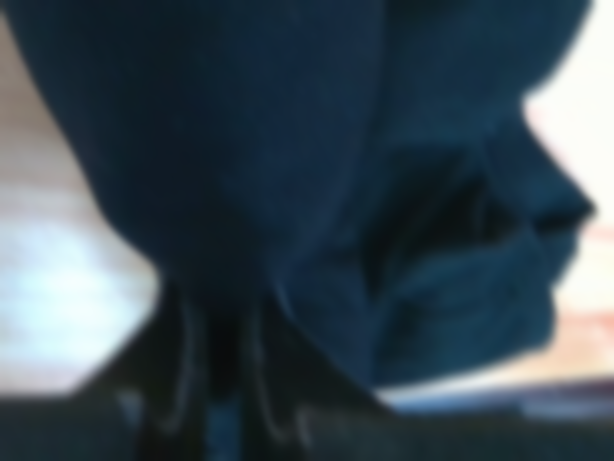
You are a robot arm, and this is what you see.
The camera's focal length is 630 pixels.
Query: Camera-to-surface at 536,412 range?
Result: It's 41.9 cm away.
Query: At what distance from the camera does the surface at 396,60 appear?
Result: Approximately 16.7 cm.
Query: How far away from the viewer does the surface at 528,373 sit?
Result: Looks like 38.5 cm.
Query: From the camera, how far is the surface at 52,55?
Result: Somewhere near 9.1 cm.
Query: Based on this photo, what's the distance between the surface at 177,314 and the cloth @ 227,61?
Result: roughly 4.3 cm
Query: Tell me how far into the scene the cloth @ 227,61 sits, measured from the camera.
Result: Around 9.1 cm.
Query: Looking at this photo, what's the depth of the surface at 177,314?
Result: 10.4 cm, roughly.
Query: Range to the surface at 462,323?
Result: Somewhere near 27.5 cm.
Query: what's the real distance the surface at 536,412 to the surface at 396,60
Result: approx 32.1 cm
